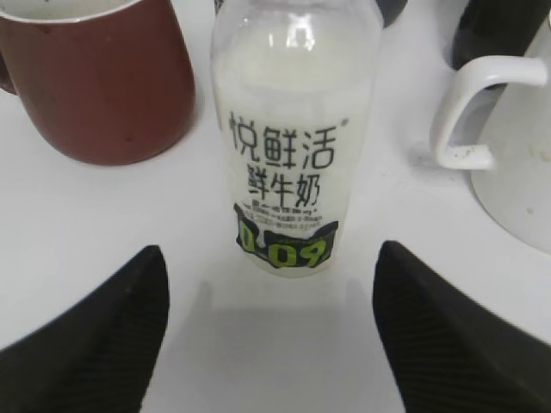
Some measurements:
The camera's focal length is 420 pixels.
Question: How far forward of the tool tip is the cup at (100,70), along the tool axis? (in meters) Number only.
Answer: 0.094

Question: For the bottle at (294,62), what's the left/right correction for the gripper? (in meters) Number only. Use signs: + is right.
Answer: 0.006

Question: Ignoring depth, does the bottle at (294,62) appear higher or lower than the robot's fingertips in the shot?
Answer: higher

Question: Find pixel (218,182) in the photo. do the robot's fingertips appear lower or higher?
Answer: lower

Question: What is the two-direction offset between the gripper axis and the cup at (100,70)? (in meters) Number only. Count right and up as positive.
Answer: [-0.074, 0.044]

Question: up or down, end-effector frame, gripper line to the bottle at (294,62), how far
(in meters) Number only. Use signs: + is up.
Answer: 0.058

